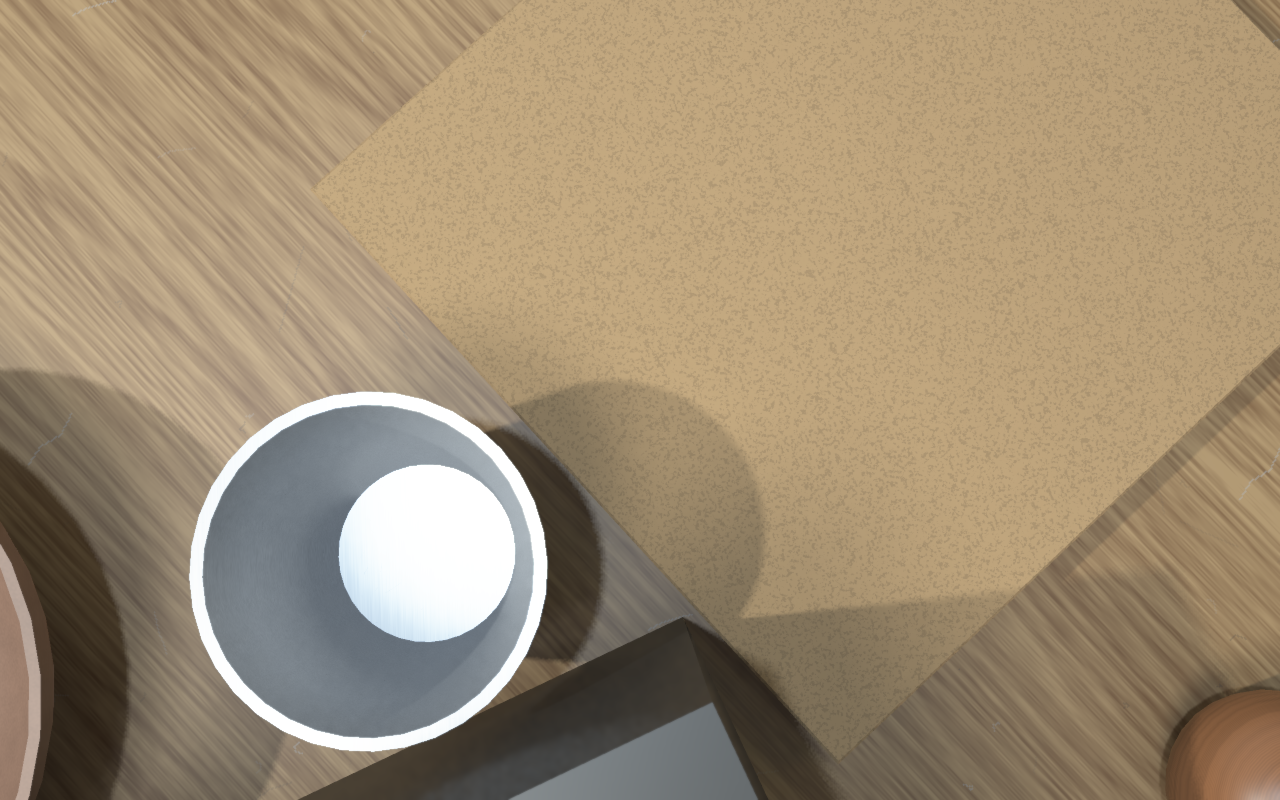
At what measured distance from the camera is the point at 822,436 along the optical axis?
400 millimetres

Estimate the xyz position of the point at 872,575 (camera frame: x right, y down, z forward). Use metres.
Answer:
(0.067, 0.050, 0.397)

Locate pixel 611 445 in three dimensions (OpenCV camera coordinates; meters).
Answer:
(-0.008, 0.013, 0.399)

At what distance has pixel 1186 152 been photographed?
0.405 meters

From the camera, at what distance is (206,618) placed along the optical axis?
0.326 metres

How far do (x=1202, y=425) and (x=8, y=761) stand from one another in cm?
36.7

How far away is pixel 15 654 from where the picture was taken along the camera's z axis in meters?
0.403

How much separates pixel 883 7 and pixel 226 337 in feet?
0.728

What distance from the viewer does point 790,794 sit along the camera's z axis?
1.363 feet

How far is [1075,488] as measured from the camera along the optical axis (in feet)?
1.308

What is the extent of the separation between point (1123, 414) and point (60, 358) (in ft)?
1.047

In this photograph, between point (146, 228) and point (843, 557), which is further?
point (146, 228)

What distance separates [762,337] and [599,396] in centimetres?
5.0

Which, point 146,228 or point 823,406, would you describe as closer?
point 823,406

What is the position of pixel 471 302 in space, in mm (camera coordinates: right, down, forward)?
(-49, -28, 402)

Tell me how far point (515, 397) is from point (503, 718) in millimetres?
91

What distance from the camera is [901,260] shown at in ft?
1.322

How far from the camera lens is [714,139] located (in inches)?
15.96

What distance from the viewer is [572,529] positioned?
42.1 cm

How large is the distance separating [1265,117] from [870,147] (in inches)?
4.59
